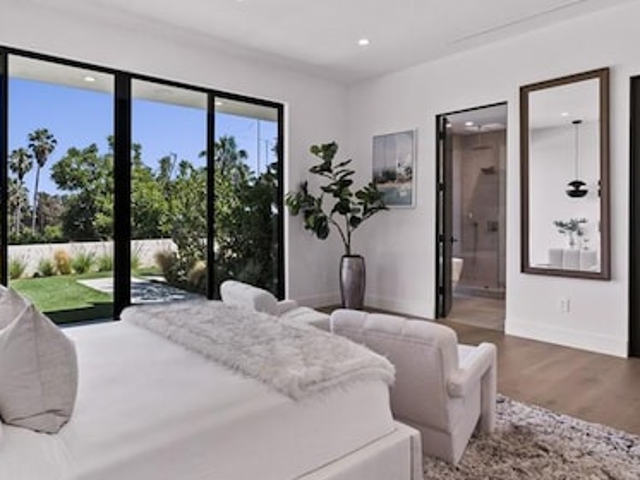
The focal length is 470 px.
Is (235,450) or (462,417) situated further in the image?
(462,417)

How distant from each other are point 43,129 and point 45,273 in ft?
4.02

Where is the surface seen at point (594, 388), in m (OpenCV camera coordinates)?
(1.86, 1.02, 3.55)

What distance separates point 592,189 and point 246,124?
3.48 m

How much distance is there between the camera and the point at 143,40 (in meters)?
4.19

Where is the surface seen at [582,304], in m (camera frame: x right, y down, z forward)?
(2.31, 0.57, 4.58)

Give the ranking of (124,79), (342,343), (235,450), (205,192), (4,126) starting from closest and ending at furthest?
1. (235,450)
2. (342,343)
3. (4,126)
4. (124,79)
5. (205,192)

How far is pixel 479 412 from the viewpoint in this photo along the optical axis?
2654mm

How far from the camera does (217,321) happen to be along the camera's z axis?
2317mm

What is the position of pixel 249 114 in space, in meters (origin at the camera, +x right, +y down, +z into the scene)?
(-0.85, -1.48, 5.36)

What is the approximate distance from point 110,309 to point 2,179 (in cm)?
148

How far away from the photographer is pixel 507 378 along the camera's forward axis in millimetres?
3703

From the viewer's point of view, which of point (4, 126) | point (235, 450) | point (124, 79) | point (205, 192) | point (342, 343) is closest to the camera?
point (235, 450)

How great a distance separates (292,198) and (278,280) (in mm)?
1014

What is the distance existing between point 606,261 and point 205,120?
3990mm

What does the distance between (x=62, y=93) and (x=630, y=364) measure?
5.25m

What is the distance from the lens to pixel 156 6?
3668 millimetres

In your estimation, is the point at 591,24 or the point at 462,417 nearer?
the point at 462,417

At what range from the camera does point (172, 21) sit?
3992 millimetres

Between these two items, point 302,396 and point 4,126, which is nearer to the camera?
point 302,396

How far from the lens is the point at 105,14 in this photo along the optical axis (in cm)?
374

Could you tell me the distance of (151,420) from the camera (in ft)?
4.42

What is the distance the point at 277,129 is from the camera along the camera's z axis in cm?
567
